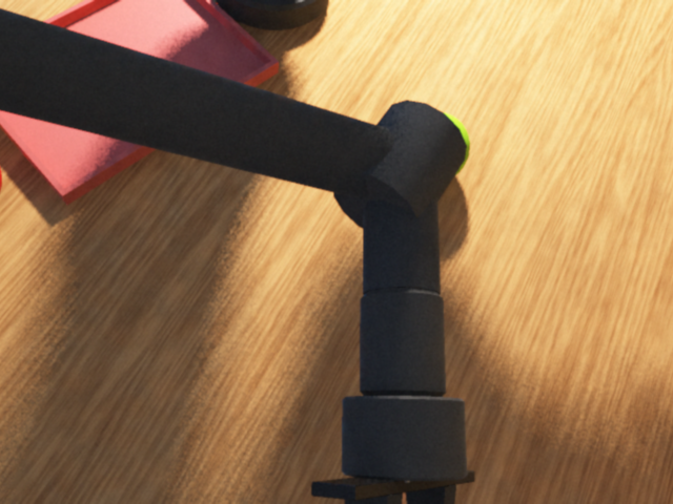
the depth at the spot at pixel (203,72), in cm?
29.6
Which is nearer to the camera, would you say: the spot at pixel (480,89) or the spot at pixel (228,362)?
spot at pixel (228,362)
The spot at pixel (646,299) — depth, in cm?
60.5
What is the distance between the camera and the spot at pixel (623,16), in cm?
77.3
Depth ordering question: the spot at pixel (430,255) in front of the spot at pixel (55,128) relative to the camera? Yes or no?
yes
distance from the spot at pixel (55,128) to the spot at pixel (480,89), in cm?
43.4
